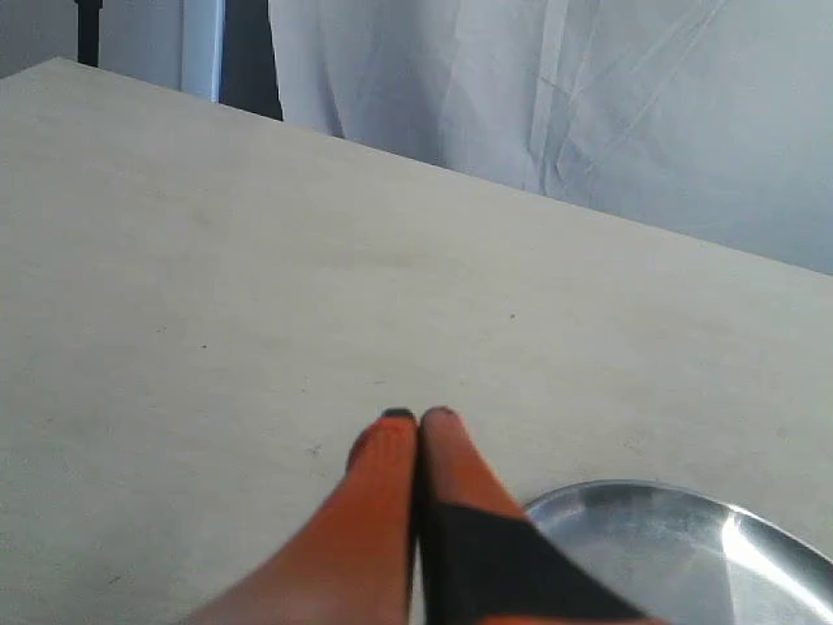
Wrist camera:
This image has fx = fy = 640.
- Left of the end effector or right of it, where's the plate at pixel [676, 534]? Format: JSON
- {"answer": "right"}
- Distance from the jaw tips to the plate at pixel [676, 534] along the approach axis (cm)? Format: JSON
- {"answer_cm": 15.8}
